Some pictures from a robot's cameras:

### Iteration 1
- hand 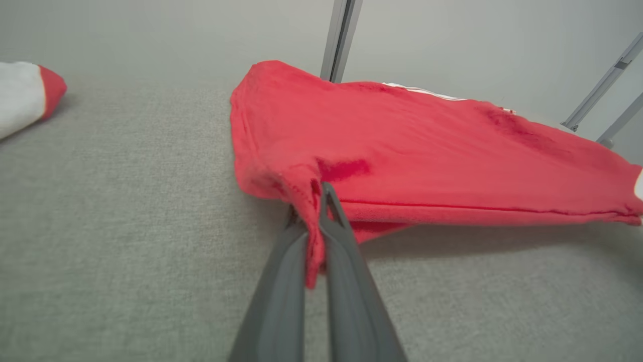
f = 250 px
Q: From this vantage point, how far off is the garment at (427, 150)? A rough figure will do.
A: Estimated at 23 centimeters.
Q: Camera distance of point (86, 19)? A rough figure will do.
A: It's 46 centimeters away.
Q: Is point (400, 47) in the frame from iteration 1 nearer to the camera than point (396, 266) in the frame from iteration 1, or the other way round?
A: Point (396, 266) in the frame from iteration 1 is closest.
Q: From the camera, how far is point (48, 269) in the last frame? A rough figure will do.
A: It's about 11 centimeters away.

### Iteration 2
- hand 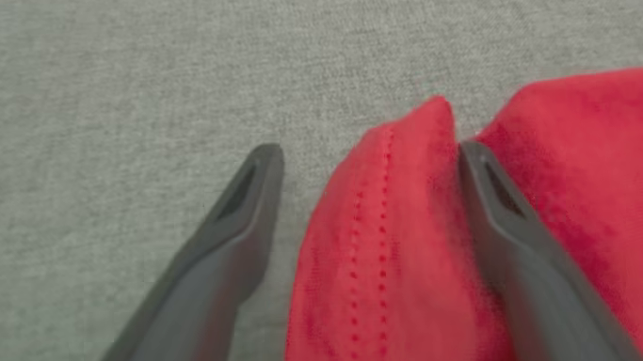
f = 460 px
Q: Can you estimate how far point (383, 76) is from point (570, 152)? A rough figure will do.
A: approx 5 centimeters

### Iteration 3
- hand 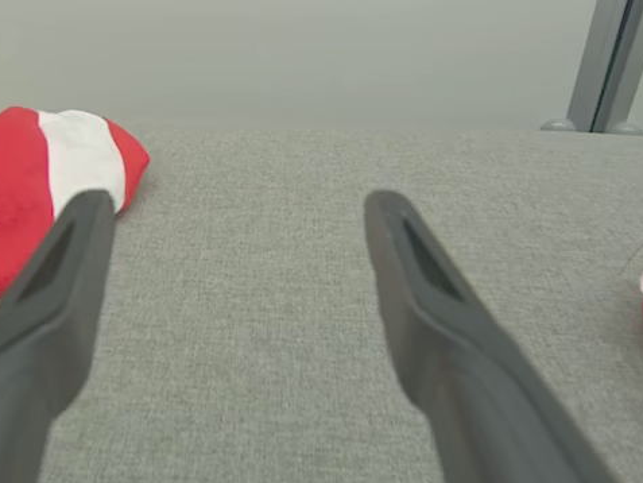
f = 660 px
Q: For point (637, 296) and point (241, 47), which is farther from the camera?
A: It's point (241, 47).
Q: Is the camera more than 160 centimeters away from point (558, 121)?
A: no
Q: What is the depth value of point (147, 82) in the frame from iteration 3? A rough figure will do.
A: Close to 73 centimeters.
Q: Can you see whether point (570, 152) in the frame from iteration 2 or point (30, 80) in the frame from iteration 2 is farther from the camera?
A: My answer is point (30, 80) in the frame from iteration 2.
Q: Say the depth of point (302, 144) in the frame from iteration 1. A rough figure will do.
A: Looks like 19 centimeters.
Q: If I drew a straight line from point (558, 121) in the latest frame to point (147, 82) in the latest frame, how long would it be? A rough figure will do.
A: Estimated: 46 centimeters.
